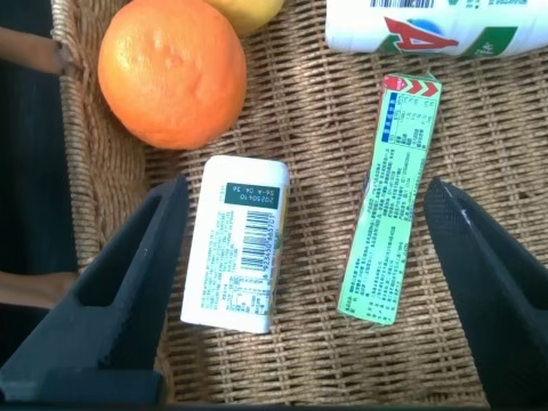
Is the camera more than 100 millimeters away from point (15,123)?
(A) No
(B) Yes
(B) Yes
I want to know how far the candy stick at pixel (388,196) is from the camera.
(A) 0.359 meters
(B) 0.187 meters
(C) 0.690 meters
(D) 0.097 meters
(B) 0.187 meters
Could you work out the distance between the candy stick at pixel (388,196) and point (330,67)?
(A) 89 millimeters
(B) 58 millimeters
(A) 89 millimeters
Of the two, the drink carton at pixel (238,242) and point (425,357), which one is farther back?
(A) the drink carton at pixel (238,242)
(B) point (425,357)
(B) point (425,357)
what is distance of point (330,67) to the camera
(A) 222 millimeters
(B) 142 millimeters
(A) 222 millimeters
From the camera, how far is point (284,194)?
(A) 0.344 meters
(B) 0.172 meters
(B) 0.172 meters
